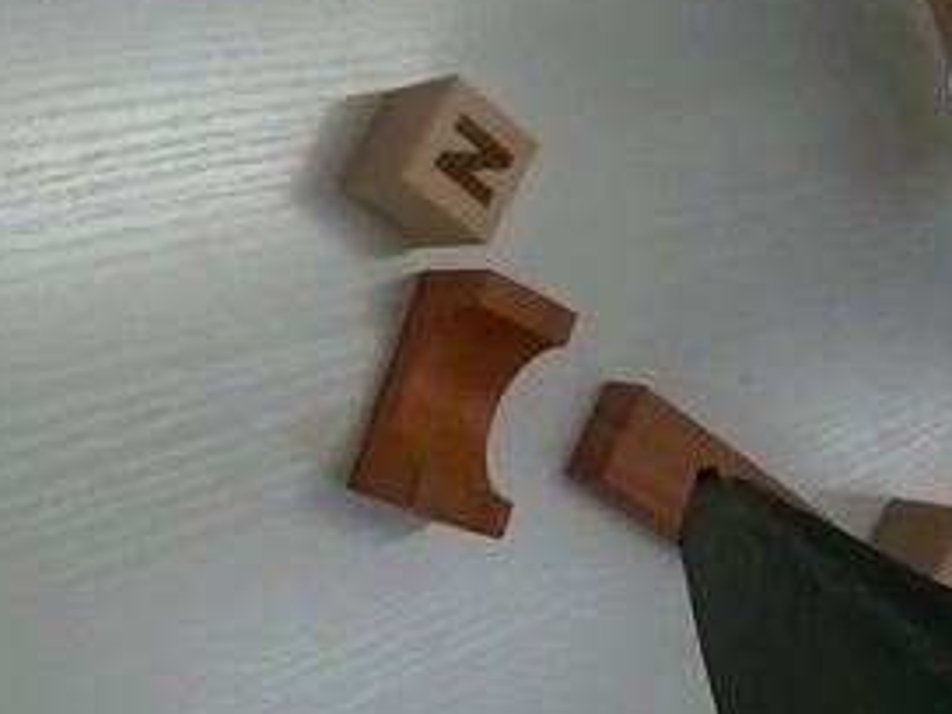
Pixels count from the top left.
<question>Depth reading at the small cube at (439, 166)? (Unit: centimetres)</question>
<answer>About 32.0cm.</answer>
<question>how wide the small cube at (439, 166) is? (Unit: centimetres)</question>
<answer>Something like 3.8cm.</answer>
